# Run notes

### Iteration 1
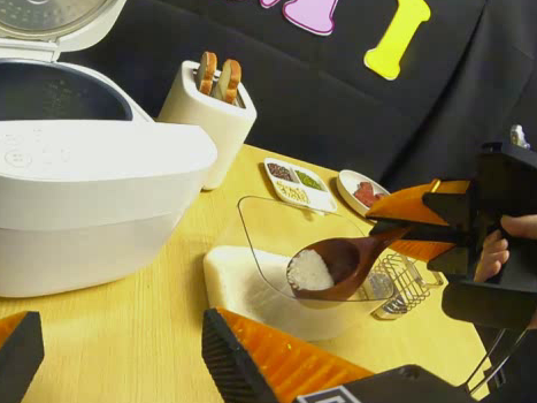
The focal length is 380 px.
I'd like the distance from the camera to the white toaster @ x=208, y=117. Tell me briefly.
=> The white toaster @ x=208, y=117 sits about 51.3 centimeters away.

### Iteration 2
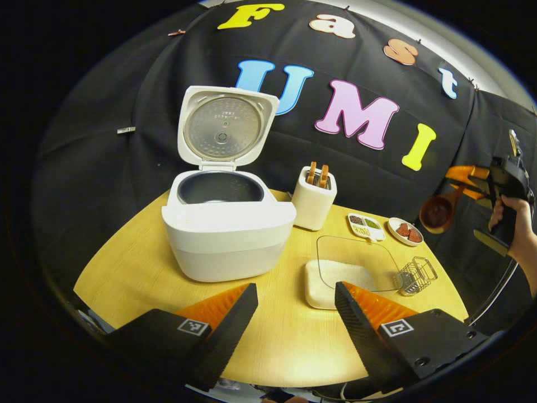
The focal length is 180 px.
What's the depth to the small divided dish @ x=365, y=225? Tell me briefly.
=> The depth is 63.7 centimeters.
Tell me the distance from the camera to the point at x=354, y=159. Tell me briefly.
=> It's 72.7 centimeters away.
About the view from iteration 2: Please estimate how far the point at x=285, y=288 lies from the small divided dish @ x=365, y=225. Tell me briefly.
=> 46.1 centimeters or so.
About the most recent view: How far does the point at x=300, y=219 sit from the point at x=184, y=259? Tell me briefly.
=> My estimate is 37.7 centimeters.

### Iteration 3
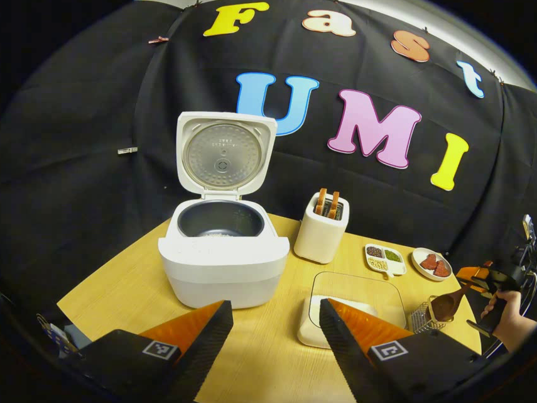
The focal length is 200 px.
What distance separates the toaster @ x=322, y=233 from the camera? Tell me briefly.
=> It's 51.9 centimeters away.
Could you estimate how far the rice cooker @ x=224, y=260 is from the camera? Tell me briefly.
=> Looks like 28.8 centimeters.

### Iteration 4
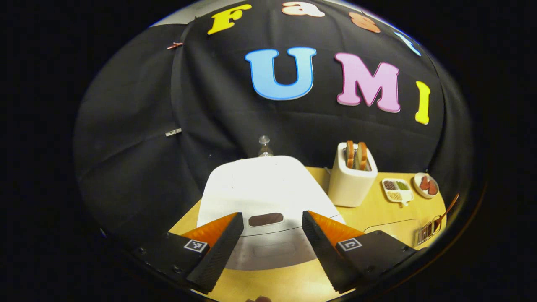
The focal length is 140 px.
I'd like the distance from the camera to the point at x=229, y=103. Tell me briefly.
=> Around 59.5 centimeters.
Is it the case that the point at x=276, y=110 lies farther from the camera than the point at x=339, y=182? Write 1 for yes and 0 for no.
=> 1
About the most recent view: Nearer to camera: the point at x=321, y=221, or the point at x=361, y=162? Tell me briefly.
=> The closer one is the point at x=321, y=221.
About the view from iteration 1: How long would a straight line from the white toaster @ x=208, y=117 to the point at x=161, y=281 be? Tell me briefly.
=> That's roughly 26.8 centimeters.
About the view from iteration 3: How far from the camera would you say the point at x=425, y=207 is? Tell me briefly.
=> 70.3 centimeters or so.
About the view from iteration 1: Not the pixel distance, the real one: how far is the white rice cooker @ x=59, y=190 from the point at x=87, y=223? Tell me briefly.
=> The distance is about 4.9 centimeters.
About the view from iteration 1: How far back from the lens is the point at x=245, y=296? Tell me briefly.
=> 40.9 centimeters or so.
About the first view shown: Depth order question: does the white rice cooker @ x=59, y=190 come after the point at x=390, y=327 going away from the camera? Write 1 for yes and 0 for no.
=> 0
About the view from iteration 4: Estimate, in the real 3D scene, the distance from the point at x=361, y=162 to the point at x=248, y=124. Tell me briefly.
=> About 52.1 centimeters, straight-line.
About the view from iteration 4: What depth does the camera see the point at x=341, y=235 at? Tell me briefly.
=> 8.2 centimeters.
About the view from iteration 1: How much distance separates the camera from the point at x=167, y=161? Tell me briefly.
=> Looks like 26.8 centimeters.
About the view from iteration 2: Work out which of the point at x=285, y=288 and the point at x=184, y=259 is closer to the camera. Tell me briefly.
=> The point at x=184, y=259 is in front.
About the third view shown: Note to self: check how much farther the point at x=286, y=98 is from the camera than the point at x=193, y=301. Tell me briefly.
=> by 35.8 centimeters
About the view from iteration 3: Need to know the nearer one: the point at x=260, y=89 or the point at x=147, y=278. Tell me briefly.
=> The nearer one is the point at x=147, y=278.
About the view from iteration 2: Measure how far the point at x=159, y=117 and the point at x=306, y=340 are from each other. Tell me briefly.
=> 104.1 centimeters
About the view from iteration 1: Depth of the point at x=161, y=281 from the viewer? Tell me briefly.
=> The camera is 41.2 centimeters from the point at x=161, y=281.
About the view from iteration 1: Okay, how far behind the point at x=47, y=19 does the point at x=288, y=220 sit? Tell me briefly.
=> About 17.0 centimeters.
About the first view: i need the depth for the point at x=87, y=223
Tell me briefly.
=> The camera is 24.5 centimeters from the point at x=87, y=223.
